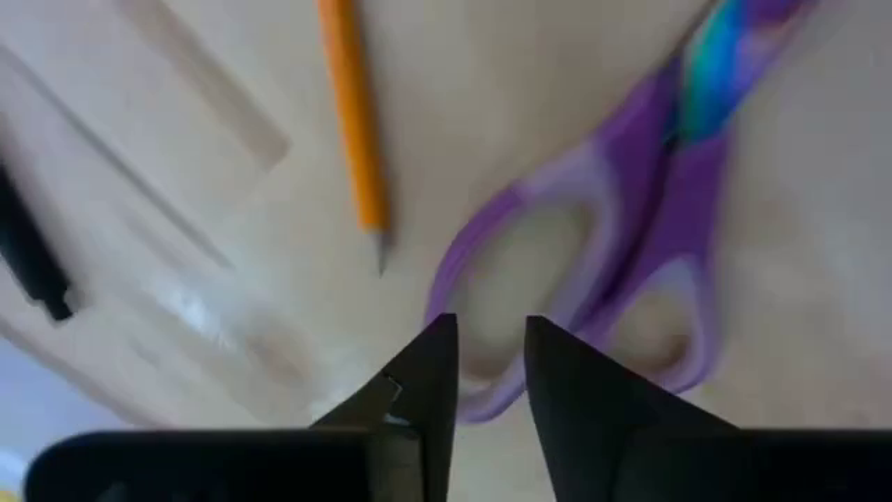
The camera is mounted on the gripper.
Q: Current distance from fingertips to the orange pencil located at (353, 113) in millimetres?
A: I'd put it at 63 millimeters.
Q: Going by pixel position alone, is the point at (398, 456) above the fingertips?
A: No.
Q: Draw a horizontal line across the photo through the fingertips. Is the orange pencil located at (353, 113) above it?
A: Yes.
